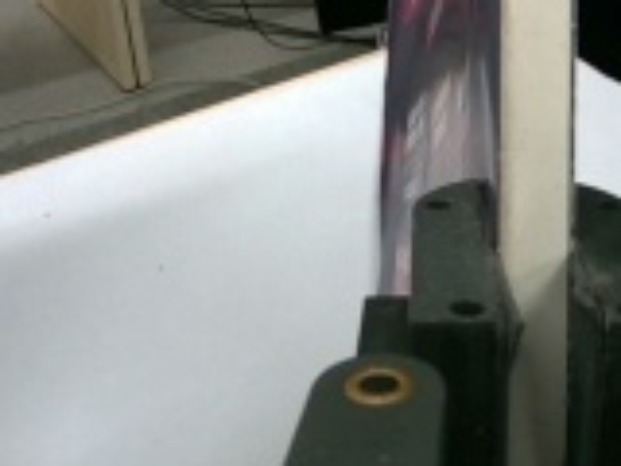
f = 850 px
| depth to the surface at <514, 48> | 3.4 inches |
| spatial distance the surface at <246, 99> to the surface at <510, 29> | 17.1 inches |
| nearer of the surface at <370, 382> and the surface at <17, 211> | the surface at <370, 382> |
| camera distance difference the surface at <246, 99> vs the surface at <525, 165> | 16.8 inches |
